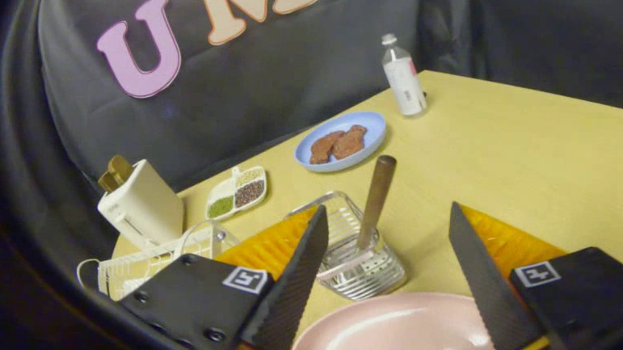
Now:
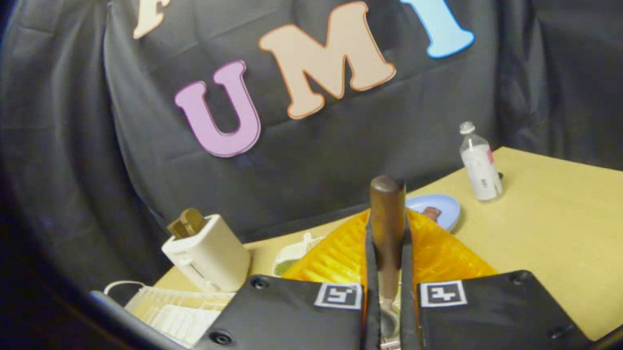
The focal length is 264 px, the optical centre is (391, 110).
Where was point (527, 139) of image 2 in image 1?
[449, 64]
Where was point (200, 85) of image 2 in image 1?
[122, 24]
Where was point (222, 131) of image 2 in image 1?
[143, 69]
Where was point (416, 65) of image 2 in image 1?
out of view
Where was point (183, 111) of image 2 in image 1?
[105, 55]
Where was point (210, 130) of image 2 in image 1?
[131, 70]
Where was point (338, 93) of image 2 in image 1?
[260, 17]
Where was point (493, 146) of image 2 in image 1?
[416, 68]
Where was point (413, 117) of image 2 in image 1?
[334, 42]
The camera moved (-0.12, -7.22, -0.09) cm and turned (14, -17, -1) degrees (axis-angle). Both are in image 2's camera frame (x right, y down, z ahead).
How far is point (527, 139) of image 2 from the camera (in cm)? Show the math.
In image 1: (449, 64)
Lens distortion: too large to triangulate
Estimated depth ≈ 89.4 cm
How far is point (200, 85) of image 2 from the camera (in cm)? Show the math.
In image 1: (122, 24)
Lens distortion: too large to triangulate
Estimated depth ≈ 70.8 cm
